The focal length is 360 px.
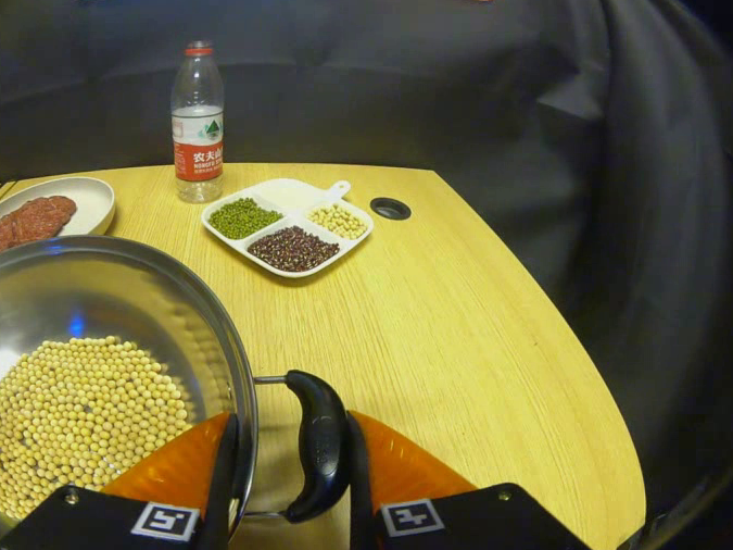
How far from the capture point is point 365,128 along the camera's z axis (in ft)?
1.590

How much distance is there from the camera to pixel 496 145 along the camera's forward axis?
21.66 inches

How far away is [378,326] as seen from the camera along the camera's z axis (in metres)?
0.275

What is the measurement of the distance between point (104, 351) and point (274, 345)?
121 mm

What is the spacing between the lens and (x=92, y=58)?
27.6cm

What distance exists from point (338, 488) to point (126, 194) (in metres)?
0.443

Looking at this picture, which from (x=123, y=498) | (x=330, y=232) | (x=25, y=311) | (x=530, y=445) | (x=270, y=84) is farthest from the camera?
(x=270, y=84)

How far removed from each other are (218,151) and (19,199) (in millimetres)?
289

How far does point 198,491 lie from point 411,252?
321 millimetres

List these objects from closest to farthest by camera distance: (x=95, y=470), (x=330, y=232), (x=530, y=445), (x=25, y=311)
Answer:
1. (x=95, y=470)
2. (x=25, y=311)
3. (x=530, y=445)
4. (x=330, y=232)

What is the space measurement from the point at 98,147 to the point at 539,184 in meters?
0.755

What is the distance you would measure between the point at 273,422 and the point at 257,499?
0.057m

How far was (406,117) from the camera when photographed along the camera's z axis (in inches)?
19.21

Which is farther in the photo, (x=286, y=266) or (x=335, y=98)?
(x=335, y=98)

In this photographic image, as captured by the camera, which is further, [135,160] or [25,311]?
[135,160]

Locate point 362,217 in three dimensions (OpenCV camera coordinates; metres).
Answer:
(-0.003, -0.069, 0.372)

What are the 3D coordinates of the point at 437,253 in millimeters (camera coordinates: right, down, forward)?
(77, -25, 374)

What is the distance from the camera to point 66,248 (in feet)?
0.537

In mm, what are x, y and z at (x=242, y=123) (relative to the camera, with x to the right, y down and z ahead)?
(-162, -244, 426)

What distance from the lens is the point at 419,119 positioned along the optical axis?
0.494m

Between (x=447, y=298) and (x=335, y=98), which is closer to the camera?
(x=447, y=298)

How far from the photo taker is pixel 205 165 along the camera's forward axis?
1.125 feet

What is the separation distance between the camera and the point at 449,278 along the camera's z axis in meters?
0.345
